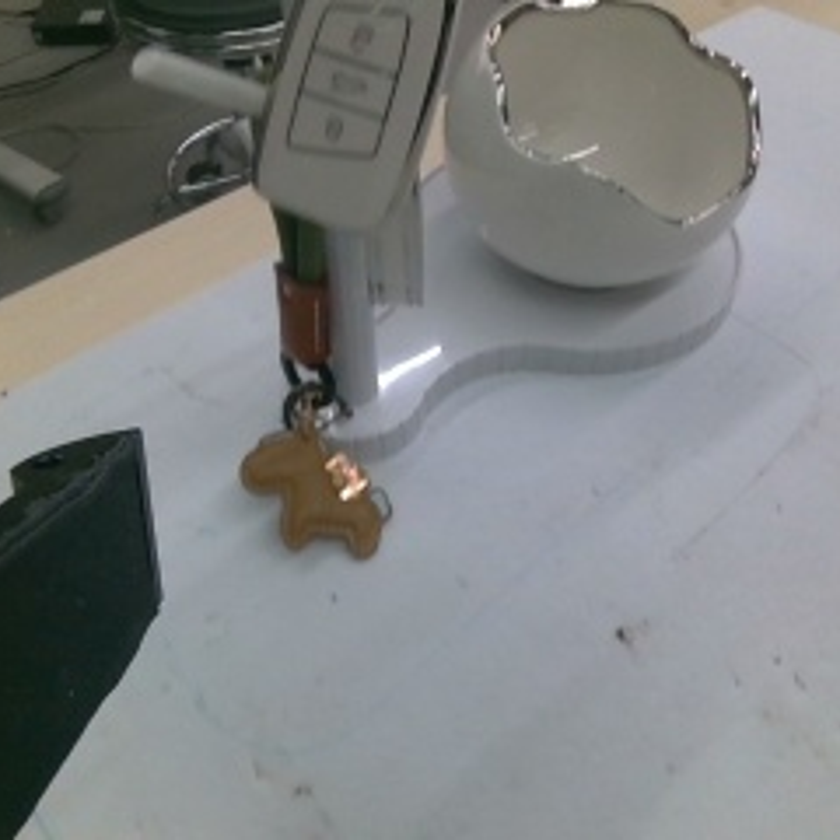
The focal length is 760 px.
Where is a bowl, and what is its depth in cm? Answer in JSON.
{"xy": [617, 148], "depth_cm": 36.4}
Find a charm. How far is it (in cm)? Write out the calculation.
Pixel: (313, 488)
Opposite edges: (274, 435), (361, 558)
Apparent size = sqrt((361 - 274)^2 + (558 - 435)^2) = 151 px
Real size: about 5.5 cm
Distance from the camera = focal length * real size / apparent size = 760 * 5.5 / 151 = 27.7 cm
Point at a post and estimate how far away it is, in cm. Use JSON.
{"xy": [348, 344], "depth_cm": 27.9}
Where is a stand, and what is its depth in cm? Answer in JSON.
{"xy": [540, 323], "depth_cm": 33.3}
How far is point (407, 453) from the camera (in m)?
0.304
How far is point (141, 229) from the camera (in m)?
1.397
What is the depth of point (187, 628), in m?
0.256
